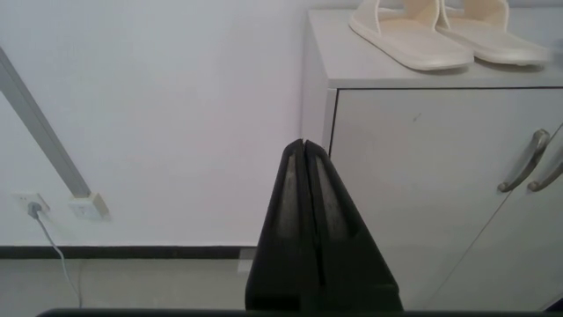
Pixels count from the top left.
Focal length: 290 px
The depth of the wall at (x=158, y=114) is 22.5 inches.
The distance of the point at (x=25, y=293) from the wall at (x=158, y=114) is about 27.9 inches.
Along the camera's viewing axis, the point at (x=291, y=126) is 23.2 inches out.
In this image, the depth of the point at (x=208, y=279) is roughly 33.1 inches.
